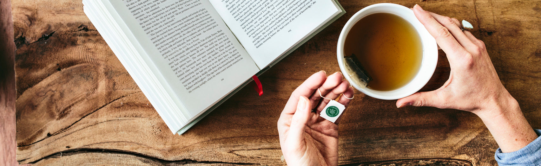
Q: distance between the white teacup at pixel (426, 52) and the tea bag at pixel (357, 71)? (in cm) 9
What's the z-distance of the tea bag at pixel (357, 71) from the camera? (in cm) 37
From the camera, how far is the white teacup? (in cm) 38
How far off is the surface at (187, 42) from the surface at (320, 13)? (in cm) 16
